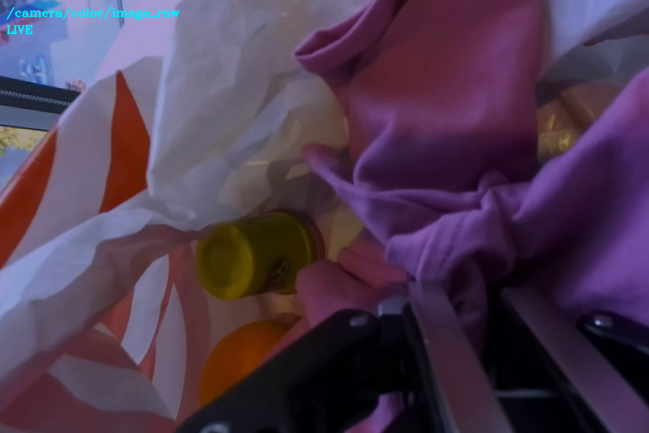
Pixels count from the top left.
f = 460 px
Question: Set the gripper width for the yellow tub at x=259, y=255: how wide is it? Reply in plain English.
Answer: The yellow tub at x=259, y=255 has a width of 39 mm.

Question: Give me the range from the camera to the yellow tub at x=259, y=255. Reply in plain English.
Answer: From where the picture was taken, the yellow tub at x=259, y=255 is about 221 mm away.

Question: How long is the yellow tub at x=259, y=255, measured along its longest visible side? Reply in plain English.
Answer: At its longest, the yellow tub at x=259, y=255 measures roughly 69 mm.

